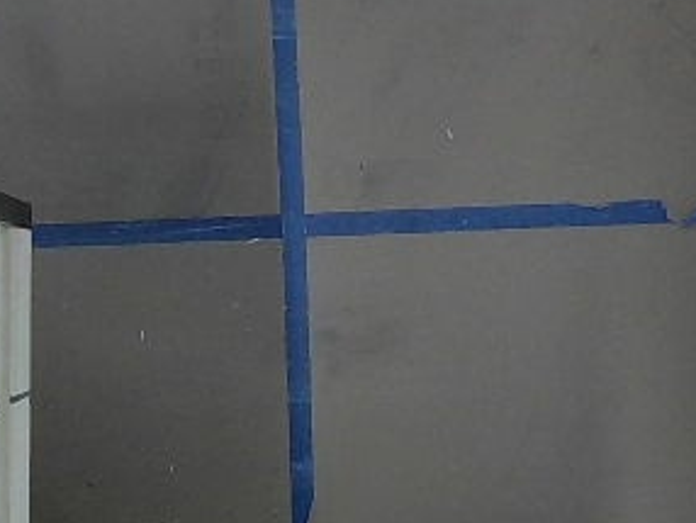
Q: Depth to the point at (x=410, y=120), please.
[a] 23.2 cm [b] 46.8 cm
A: [b]
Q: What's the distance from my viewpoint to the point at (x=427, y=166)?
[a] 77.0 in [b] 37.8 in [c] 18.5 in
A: [c]
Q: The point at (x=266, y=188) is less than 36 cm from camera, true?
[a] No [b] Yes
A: [a]
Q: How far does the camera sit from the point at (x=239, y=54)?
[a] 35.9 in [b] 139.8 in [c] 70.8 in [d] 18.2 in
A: [d]
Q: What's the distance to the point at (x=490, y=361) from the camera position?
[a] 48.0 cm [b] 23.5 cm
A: [a]
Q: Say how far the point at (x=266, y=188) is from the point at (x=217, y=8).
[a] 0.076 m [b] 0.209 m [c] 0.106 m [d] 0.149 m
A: [a]
